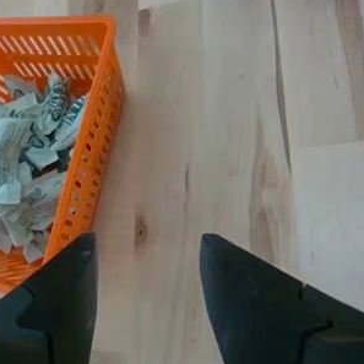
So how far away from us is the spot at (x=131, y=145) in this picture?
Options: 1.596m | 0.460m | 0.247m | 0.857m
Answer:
0.247m
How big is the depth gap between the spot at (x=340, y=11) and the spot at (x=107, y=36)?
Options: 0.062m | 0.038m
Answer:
0.038m
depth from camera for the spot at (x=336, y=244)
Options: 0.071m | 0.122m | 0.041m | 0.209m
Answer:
0.209m
